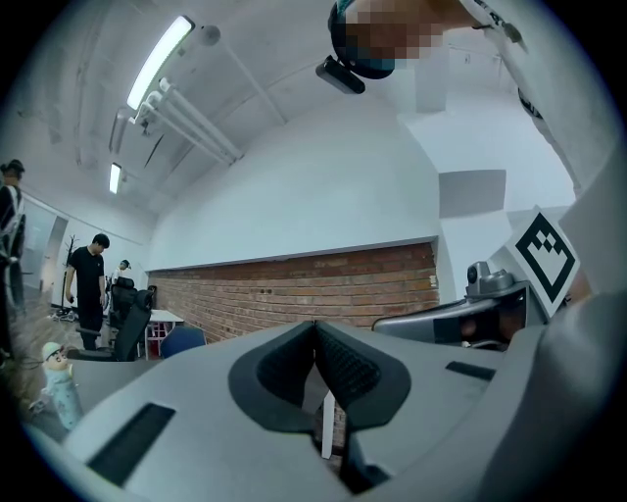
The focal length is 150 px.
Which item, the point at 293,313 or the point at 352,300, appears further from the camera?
the point at 293,313

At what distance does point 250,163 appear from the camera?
5.093ft

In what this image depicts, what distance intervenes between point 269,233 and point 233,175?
46.66 inches

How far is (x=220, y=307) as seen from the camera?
1254mm

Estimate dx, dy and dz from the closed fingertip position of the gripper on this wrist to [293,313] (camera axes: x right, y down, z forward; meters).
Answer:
(-0.150, 0.389, 0.856)

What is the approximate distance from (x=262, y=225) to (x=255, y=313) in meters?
0.707

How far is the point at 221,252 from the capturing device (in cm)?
125.2

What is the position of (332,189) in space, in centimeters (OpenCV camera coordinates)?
(12.7, -40.9, 97.8)

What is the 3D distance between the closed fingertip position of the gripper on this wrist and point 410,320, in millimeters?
80

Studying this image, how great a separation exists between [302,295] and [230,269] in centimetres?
82.5

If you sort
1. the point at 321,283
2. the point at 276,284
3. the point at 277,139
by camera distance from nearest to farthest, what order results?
the point at 321,283, the point at 276,284, the point at 277,139

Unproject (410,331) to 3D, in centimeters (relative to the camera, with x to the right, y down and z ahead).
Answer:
(8.6, 7.4, 10.8)

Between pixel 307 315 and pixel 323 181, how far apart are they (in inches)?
37.03

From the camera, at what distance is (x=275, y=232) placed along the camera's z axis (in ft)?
3.469

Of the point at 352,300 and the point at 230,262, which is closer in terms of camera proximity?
the point at 352,300

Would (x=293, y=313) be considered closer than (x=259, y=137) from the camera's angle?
Yes

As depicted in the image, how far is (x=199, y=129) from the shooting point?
1.186 metres

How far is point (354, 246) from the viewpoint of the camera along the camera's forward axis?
81.8cm

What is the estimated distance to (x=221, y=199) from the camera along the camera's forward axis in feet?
5.081

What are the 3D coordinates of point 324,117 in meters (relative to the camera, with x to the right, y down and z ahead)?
(0.117, -1.457, 1.319)

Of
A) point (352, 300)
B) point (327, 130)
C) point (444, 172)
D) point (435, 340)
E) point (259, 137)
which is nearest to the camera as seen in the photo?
point (435, 340)

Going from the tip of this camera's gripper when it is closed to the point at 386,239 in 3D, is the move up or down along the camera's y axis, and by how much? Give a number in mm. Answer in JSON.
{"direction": "up", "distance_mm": 103}

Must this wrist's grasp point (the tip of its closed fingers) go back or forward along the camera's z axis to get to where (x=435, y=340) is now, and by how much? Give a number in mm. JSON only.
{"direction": "back", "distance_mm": 21}

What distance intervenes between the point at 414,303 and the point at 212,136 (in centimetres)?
254.3

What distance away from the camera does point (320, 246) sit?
88.8cm

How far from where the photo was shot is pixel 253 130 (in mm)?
1656

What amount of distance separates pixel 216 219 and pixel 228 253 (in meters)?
0.575
